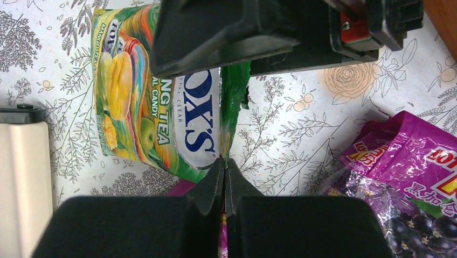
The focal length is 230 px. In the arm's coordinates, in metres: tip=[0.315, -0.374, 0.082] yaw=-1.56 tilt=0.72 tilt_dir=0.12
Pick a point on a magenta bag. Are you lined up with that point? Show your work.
Magenta bag: pixel (397, 174)
Spot straight below the gripper: (234, 139)
Offset right in the image ≈ 0.119 m
Offset up in the image ≈ -0.013 m
Image right, in the arm's axes = (cos(yaw), sin(yaw)) = (cos(-1.56), sin(-1.56)) = (0.011, -1.000)
Image up, in the arm's axes = (-sin(yaw), cos(yaw)) = (1.000, 0.011)
Move = offset right × image right + offset up × image up = 0.119 × (0.011, -1.000) + (-0.013) × (1.000, 0.011) = (-0.012, -0.119) m
Target = tip + move = (0.315, -0.374) + (-0.012, -0.119) = (0.303, -0.493) m
Distance to move = √((-0.012)² + (-0.119)²) = 0.120 m
Lined up (within 0.02 m)? 0.120 ≥ 0.02, so no
